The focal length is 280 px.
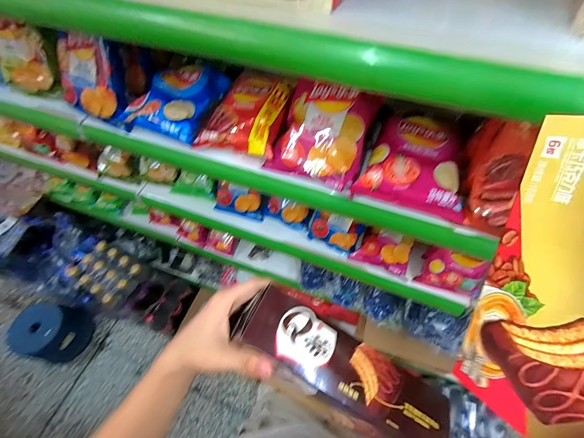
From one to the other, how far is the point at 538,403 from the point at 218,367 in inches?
9.66

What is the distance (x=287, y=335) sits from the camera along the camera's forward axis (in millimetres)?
254

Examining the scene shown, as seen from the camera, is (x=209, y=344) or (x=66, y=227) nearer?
(x=209, y=344)

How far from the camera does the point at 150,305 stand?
1137 millimetres

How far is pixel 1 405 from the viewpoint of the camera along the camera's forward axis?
125.1 cm

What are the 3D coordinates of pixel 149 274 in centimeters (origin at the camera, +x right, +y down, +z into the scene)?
(-54.4, 21.1, 107.4)

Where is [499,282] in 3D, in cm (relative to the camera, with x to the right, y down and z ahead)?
(15.8, 4.9, 21.4)

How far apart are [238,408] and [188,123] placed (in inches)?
48.09

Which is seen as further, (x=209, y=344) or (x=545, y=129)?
(x=209, y=344)

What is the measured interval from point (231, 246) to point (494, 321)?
886mm

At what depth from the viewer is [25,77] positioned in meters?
0.616

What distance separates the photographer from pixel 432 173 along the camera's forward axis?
421 millimetres

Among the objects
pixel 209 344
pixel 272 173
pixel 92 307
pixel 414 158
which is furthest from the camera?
pixel 92 307

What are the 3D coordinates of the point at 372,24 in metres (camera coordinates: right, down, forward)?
(0.095, -0.229, 0.331)

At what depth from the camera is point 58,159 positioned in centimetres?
84.1

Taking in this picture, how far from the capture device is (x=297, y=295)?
110.2 cm

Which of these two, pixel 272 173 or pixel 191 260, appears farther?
pixel 191 260

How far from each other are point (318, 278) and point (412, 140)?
580mm

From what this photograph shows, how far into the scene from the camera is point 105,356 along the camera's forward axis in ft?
4.322

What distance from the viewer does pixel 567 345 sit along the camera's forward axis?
0.595 feet

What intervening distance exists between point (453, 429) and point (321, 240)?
0.886 m

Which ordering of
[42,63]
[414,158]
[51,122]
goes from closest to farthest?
[414,158]
[42,63]
[51,122]

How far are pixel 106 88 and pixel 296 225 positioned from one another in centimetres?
48.5
